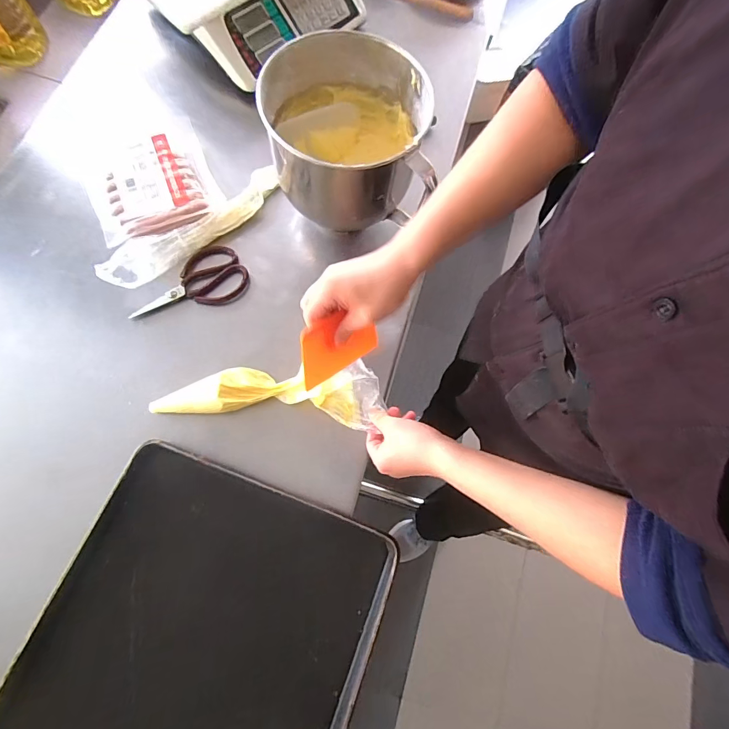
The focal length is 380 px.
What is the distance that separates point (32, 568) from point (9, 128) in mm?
2165

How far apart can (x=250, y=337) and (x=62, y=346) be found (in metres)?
0.283

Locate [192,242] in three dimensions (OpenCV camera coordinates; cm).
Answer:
(-28.4, -20.2, 63.4)

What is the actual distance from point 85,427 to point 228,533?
270 millimetres

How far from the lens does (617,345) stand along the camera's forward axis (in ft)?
0.733

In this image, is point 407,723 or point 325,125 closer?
point 325,125

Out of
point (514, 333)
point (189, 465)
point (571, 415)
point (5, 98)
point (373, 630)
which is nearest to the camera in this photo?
point (571, 415)

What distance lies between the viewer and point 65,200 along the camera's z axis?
66.8 cm

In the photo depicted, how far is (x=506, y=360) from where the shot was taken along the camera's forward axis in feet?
1.321

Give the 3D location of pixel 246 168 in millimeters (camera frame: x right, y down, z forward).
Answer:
(-222, -369, 722)

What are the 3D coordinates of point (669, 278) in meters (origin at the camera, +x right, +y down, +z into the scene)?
(0.153, -0.043, 0.192)

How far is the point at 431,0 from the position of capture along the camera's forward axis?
0.894 meters

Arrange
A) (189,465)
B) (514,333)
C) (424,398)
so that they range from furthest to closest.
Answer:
(424,398) > (189,465) > (514,333)

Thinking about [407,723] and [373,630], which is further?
[407,723]

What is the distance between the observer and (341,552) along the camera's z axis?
0.569m

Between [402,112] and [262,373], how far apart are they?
0.461 metres

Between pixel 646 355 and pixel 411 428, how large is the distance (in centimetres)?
31.8

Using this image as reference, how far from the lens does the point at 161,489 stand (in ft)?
1.853

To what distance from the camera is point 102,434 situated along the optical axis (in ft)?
1.901

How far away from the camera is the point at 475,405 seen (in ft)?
2.012

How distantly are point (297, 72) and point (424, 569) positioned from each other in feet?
4.440

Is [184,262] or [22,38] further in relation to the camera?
[22,38]

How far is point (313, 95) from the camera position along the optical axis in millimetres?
610
